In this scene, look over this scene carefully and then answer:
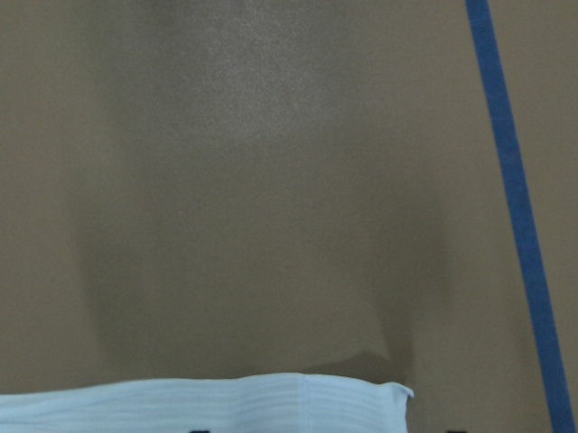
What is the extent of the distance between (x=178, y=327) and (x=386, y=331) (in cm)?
8.8

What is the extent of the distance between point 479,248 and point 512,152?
4.5 cm

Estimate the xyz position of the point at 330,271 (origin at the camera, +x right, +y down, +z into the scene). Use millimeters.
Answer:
(17, 24, 178)

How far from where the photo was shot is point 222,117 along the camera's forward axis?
0.590 feet

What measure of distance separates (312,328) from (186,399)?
5.9cm

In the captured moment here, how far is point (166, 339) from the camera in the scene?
175mm

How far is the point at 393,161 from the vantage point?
180mm

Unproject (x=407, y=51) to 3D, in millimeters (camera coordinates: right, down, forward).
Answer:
(51, -72, 183)

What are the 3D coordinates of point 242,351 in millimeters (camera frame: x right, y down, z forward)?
(-20, 57, 176)

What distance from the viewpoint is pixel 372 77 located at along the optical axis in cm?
18.2

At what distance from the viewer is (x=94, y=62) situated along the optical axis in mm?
180

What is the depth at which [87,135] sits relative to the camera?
178 millimetres

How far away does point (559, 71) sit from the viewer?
0.602 feet

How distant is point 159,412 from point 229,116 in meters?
0.127

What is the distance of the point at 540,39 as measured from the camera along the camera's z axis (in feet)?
0.604

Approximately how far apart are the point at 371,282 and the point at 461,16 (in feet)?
0.405

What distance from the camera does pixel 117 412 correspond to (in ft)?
0.561

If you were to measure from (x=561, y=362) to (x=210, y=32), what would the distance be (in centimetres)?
20.7
